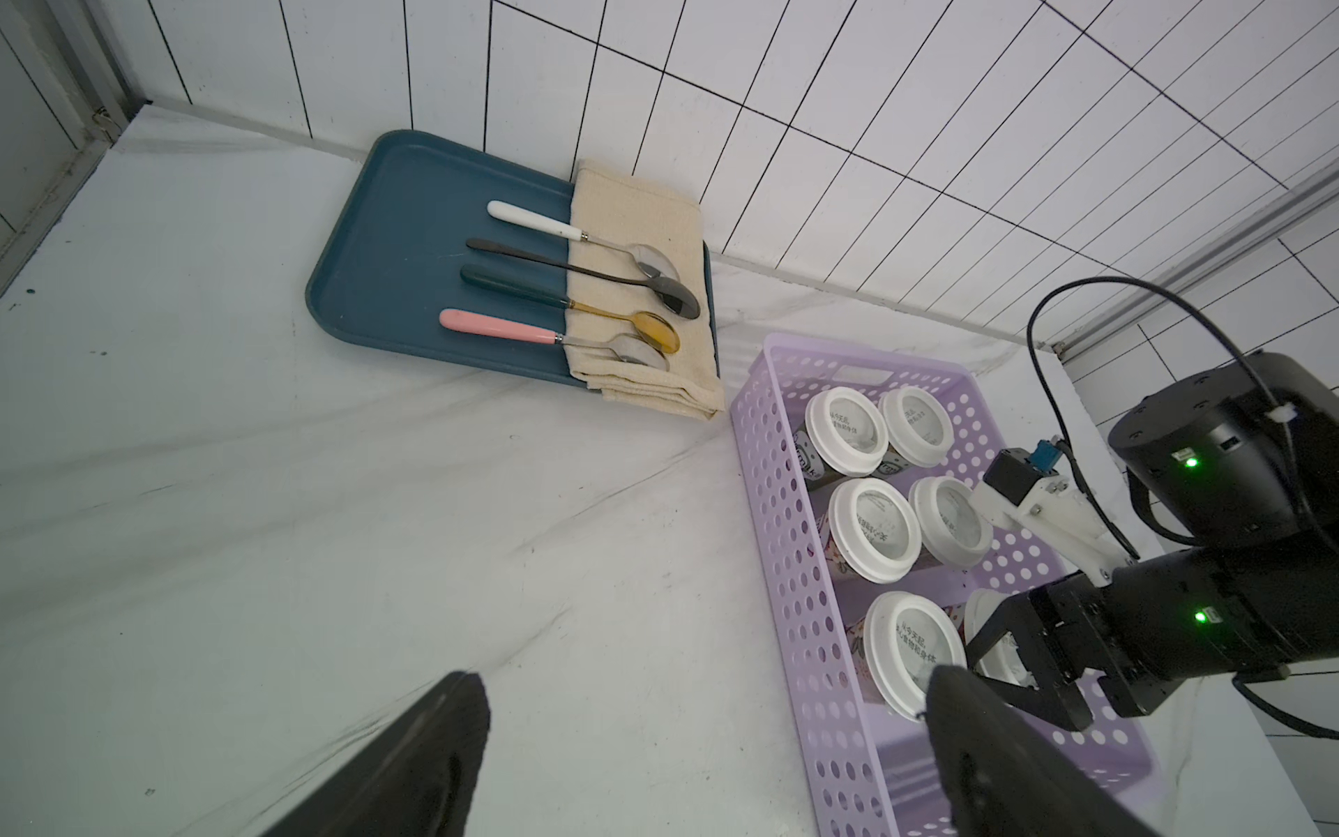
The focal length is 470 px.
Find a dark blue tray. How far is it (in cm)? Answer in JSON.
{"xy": [383, 283], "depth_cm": 35.2}
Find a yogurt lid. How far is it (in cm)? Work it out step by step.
Position in the image: (913, 413)
Edge pixels: (905, 387), (932, 466)
Span in the image = sqrt((932 - 905)^2 + (466 - 387)^2) = 83 px
Actual span: about 6.9 cm
Distance from the camera = focal length * actual span / span in the image = 470 * 6.9 / 83 = 39.1 cm
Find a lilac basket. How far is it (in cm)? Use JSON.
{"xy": [867, 751], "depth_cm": 25.6}
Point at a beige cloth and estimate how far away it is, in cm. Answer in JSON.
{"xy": [625, 210], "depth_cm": 46.5}
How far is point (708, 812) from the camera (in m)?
0.28
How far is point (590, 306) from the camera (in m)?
0.41
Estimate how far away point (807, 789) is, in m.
0.31
